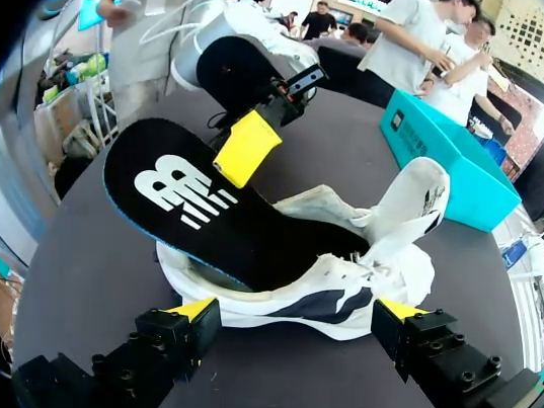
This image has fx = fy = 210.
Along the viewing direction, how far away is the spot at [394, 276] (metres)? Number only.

0.154

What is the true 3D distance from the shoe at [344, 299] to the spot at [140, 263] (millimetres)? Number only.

220

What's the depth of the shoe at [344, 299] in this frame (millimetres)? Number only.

146

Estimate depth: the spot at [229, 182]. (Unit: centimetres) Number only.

12.3

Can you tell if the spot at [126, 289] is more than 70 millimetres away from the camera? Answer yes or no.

Yes.

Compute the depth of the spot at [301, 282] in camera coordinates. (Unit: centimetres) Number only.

12.0

